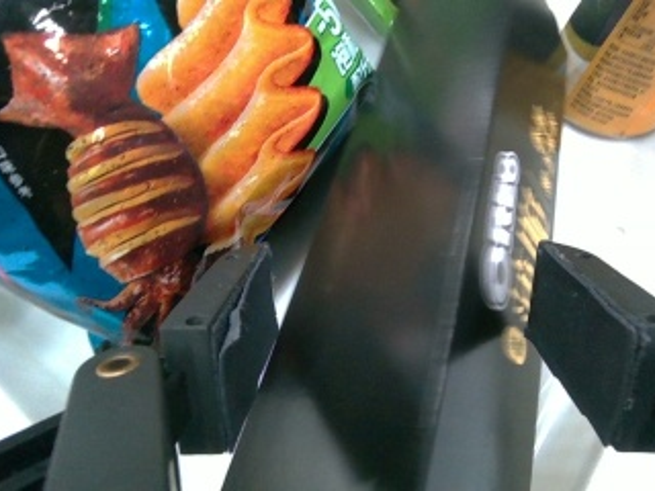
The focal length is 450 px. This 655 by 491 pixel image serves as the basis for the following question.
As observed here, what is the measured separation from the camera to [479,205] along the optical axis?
0.093 meters

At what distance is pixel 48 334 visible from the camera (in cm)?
16.2

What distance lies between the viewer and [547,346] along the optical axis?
0.269 feet

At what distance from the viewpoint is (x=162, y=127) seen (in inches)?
4.06

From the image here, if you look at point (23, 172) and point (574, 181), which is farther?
point (574, 181)

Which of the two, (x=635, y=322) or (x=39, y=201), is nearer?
(x=635, y=322)

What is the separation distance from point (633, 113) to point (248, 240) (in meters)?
0.161

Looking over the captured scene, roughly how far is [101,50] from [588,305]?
0.345ft

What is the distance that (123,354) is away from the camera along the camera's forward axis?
68 millimetres

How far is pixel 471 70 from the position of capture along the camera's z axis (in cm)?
10.5

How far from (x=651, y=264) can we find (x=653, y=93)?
0.067 m

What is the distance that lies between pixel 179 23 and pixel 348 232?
0.060 m

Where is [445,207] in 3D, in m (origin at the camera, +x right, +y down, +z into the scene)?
(0.025, -0.008, 0.092)

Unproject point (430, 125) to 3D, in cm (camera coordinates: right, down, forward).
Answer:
(2.3, -2.7, 9.8)

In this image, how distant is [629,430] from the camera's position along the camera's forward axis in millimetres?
66

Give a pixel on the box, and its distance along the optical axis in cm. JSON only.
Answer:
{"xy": [387, 307], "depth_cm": 9.7}

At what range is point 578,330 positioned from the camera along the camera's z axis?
2.96 inches

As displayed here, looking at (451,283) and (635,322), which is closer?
(635,322)
